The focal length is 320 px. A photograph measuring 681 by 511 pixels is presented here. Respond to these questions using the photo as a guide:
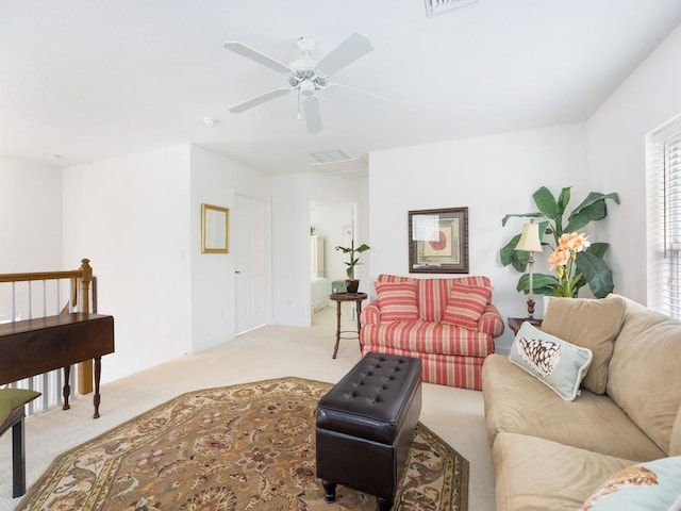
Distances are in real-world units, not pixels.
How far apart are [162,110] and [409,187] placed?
9.18 ft

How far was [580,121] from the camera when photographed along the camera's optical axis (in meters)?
3.35

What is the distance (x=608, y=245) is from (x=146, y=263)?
5131mm

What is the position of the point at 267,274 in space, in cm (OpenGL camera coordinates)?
(-124, -32, -541)

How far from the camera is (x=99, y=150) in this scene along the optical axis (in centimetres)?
410

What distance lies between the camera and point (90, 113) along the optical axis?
2998 mm

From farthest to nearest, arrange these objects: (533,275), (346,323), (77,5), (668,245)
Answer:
1. (346,323)
2. (533,275)
3. (668,245)
4. (77,5)

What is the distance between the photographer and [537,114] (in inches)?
124

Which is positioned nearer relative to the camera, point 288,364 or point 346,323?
point 288,364

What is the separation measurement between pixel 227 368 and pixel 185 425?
111cm

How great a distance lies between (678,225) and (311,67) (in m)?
2.61

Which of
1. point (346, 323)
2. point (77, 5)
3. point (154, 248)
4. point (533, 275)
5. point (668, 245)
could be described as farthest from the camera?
point (346, 323)

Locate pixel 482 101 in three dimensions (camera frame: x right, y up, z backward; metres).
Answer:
(1.26, 1.36, -2.82)

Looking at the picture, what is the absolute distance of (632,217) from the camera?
2.52 metres

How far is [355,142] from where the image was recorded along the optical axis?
152 inches

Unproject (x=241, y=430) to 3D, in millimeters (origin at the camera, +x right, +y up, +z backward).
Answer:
(-680, -1197, -2178)

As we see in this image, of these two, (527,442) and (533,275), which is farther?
(533,275)

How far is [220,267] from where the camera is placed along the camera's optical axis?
4324 millimetres

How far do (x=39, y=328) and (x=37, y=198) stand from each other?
12.3 feet

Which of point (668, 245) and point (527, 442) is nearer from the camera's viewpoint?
point (527, 442)

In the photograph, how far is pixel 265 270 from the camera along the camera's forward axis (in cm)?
539

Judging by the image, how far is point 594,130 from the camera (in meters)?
3.15

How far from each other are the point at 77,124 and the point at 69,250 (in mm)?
2511
